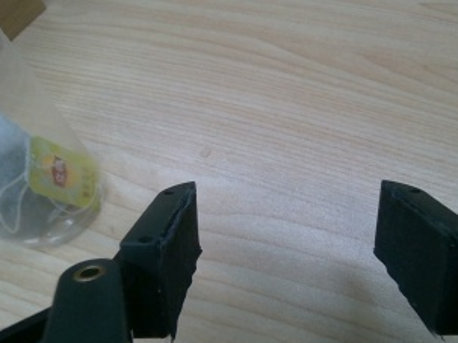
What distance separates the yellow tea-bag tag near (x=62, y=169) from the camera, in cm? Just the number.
13.4
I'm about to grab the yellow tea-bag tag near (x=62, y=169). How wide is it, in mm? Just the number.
30
